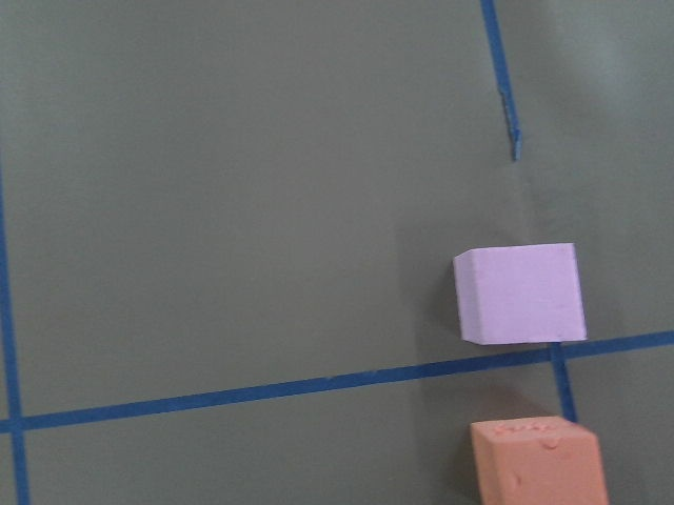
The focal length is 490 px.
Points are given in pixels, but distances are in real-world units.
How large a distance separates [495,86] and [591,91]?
71 millimetres

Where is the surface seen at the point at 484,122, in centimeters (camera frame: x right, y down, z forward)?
(11.0, -9.9, 36.5)

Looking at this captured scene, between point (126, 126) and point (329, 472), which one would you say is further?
point (126, 126)

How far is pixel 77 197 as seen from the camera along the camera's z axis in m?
0.368

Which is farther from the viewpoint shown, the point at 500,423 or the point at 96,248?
the point at 96,248

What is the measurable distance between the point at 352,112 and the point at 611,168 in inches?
7.70

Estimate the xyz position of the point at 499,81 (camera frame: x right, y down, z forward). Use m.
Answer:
(0.122, -0.130, 0.368)

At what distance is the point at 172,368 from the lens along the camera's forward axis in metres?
0.354

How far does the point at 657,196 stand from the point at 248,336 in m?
0.316

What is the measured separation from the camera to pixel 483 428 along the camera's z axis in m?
0.322

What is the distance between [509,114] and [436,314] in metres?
0.159

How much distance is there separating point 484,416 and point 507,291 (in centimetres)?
10.4

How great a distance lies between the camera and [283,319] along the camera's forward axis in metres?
0.356

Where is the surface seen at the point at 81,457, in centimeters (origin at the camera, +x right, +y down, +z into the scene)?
(-18.4, 14.6, 35.0)

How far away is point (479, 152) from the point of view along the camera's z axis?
0.363m

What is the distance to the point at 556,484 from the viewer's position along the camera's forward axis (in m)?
0.273

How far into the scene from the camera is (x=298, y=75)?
373mm

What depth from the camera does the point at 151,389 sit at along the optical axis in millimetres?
353

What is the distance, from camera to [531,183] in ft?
1.180

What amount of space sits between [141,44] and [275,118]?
121 mm

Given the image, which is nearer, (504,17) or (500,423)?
(500,423)
